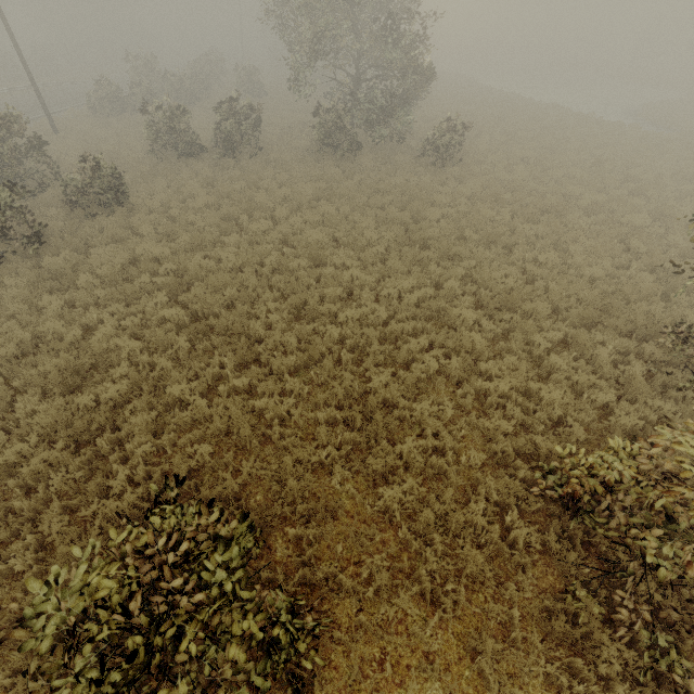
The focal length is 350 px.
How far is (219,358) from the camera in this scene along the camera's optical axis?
8.09 m

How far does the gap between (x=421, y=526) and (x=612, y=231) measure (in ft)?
43.0

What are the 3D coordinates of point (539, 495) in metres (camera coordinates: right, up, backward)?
(3.37, -2.59, -6.08)

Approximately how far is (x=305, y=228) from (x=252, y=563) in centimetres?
1083

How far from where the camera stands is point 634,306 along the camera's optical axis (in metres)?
9.23

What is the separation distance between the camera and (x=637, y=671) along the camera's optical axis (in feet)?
13.7

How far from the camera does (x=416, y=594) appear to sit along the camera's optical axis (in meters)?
5.05

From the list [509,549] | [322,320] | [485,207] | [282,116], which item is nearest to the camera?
[509,549]

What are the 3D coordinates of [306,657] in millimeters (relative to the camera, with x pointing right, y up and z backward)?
(-510, -3896, -4352)

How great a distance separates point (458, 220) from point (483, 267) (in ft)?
12.5

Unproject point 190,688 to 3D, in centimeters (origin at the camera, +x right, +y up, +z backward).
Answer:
(-133, -290, -296)

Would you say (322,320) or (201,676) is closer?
(201,676)

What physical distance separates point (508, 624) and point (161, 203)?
1806cm

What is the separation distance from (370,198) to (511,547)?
1307 centimetres

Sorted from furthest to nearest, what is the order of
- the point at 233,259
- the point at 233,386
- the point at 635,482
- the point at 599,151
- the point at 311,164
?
the point at 599,151 > the point at 311,164 > the point at 233,259 > the point at 233,386 > the point at 635,482

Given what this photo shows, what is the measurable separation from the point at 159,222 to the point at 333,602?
13.7m

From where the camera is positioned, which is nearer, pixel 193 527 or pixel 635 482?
pixel 193 527

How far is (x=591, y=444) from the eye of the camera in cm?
688

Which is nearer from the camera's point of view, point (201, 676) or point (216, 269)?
point (201, 676)

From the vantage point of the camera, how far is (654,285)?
9.72 meters

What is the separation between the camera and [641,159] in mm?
19172
